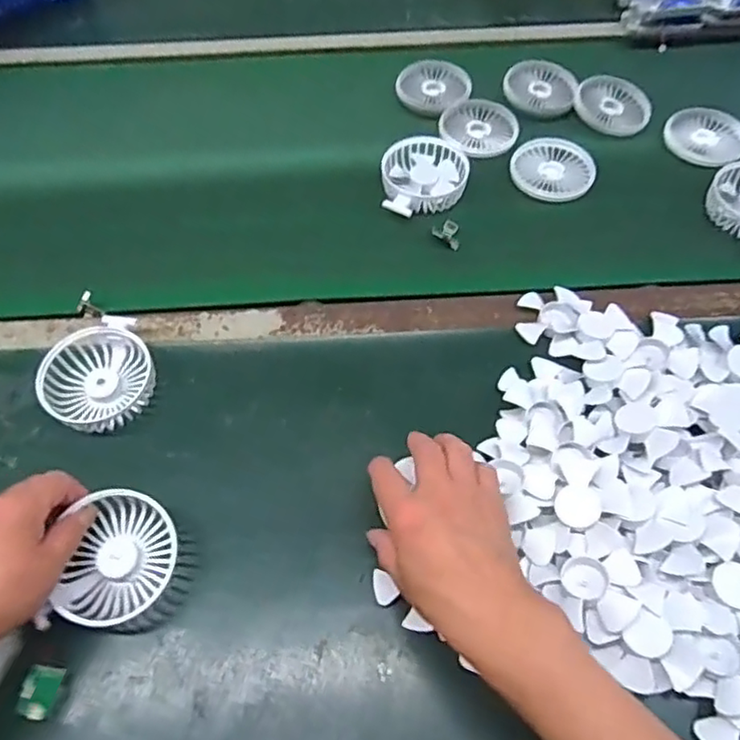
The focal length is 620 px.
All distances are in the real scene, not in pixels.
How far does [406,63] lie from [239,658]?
26.64 inches

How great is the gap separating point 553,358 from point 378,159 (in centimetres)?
28.7

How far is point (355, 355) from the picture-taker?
1.810 feet

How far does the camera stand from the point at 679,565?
43.9 cm

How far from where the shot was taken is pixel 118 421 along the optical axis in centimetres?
51.3

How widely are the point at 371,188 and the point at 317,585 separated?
15.70 inches

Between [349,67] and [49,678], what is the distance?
0.702 metres

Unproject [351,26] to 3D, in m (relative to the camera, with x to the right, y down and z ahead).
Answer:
(-0.024, -0.459, 0.829)

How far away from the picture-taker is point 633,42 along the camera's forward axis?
80.4 centimetres

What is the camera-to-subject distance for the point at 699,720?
1.346 feet

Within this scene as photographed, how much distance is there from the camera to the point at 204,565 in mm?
470

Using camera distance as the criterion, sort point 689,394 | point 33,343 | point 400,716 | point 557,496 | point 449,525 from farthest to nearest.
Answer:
1. point 33,343
2. point 689,394
3. point 557,496
4. point 400,716
5. point 449,525

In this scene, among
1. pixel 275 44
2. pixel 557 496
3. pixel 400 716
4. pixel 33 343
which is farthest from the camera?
pixel 275 44

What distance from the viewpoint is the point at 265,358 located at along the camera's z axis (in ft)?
1.801

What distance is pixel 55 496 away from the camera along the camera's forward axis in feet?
1.359

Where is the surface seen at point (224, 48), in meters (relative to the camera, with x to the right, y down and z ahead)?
(-0.187, -0.412, 0.794)

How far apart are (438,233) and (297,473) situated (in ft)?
0.906

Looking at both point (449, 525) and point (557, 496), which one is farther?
point (557, 496)

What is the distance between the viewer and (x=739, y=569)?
43.5cm

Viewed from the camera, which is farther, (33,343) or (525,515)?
(33,343)

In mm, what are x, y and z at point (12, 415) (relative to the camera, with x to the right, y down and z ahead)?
(-300, 38, 521)

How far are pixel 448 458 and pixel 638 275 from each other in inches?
12.66

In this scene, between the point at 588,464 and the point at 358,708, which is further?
the point at 588,464
